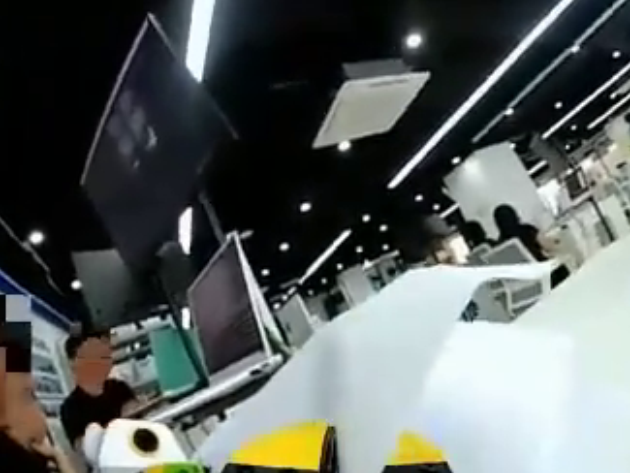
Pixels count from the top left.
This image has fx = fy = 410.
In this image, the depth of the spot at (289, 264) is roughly 17.9 feet.
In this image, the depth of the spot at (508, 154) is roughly 17.1 feet.
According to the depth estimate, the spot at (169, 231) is 2.9 feet from the camera.
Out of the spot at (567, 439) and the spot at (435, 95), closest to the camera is the spot at (567, 439).
